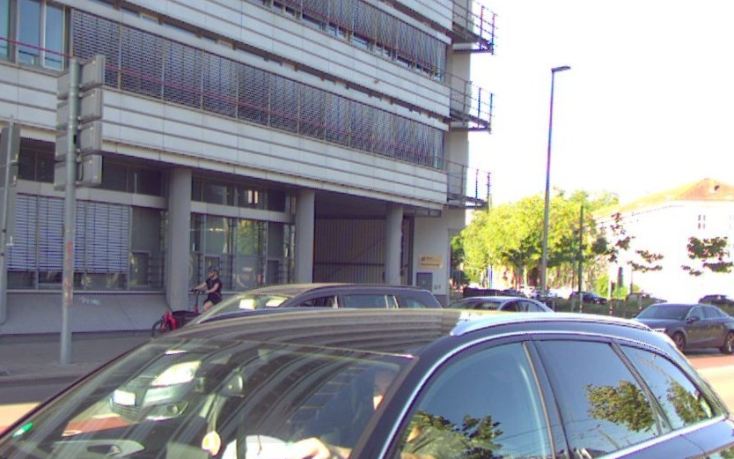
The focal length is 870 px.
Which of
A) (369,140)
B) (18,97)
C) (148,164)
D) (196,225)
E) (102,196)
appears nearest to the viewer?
(18,97)

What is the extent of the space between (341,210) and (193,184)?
50.6 ft

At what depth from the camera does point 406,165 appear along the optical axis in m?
32.4

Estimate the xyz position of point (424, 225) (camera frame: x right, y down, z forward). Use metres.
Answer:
(2.36, -0.16, 39.38)

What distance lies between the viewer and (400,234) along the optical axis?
33152 millimetres

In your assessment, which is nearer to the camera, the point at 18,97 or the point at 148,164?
the point at 18,97

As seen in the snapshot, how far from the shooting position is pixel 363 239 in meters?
39.5

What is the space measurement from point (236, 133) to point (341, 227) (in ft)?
52.8

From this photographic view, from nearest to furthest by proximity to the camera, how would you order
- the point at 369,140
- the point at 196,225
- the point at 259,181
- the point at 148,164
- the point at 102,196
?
the point at 102,196, the point at 148,164, the point at 196,225, the point at 259,181, the point at 369,140

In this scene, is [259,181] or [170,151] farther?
[259,181]

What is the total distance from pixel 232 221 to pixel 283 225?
115 inches

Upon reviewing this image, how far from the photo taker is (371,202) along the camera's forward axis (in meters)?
34.2

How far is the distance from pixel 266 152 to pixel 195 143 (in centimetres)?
305

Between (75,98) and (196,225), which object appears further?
(196,225)

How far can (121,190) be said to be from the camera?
849 inches

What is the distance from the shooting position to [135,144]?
20.6 meters

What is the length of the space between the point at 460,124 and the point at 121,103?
2190cm

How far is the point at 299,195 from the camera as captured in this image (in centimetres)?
2798

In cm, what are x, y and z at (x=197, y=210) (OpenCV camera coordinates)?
(-475, -56, 2443)

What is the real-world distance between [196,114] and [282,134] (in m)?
3.83

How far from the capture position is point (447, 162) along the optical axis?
39.4 meters

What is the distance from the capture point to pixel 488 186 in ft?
128

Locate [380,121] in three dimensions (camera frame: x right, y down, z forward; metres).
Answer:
(0.35, -3.55, 30.90)
